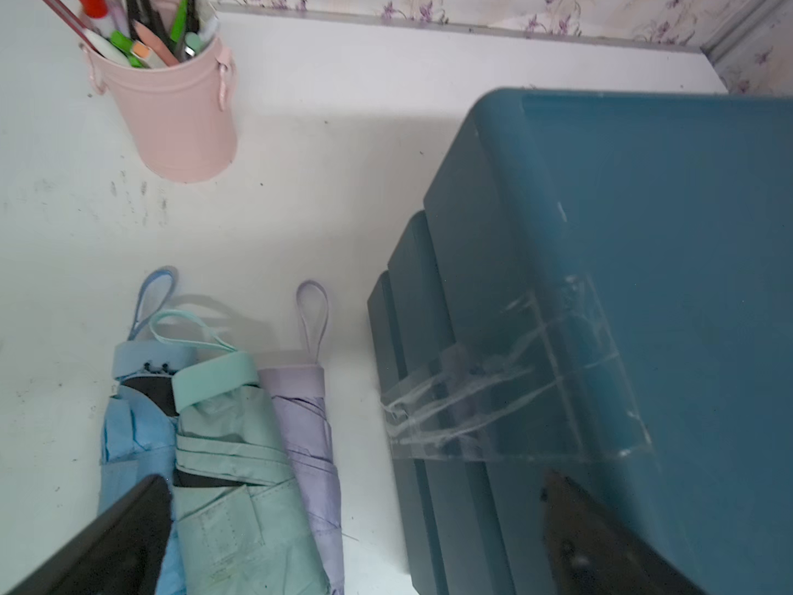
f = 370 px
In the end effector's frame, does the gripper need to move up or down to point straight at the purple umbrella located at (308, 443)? down
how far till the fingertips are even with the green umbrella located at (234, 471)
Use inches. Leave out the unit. 3.5
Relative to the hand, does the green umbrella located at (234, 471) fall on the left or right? left
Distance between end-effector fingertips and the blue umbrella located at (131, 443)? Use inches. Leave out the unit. 8.1
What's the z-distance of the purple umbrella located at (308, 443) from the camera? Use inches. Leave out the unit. 10.4
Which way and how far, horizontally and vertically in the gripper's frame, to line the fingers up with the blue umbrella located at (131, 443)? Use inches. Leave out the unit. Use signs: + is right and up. (-5.7, -4.0)
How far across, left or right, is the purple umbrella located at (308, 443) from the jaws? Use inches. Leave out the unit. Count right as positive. -1.5
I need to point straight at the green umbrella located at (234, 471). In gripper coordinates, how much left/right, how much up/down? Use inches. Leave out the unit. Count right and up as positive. (-3.0, -4.2)
